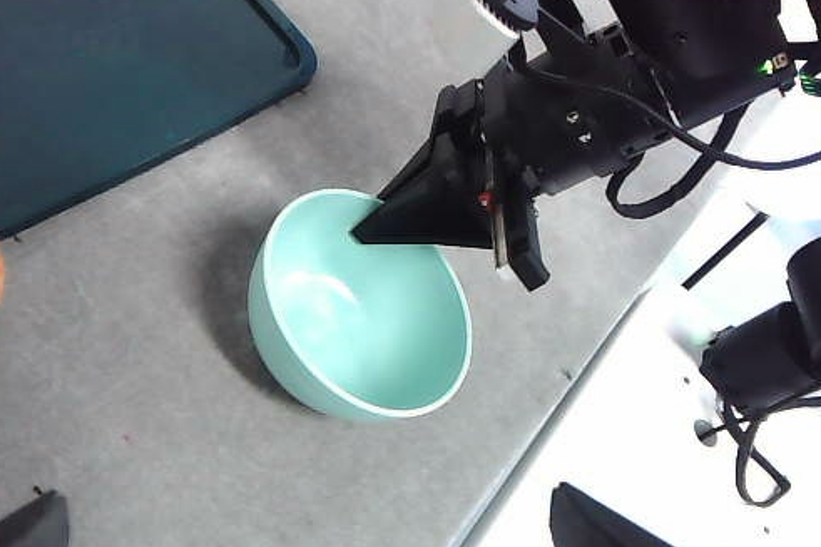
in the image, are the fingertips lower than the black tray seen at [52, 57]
Yes
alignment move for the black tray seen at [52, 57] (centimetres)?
14.2 cm left and 6.2 cm up
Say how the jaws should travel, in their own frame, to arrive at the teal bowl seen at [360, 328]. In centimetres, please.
2.6 cm right, 7.7 cm down and 28.6 cm forward
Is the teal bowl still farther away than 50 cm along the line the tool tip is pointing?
No
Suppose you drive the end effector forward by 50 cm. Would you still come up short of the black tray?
No
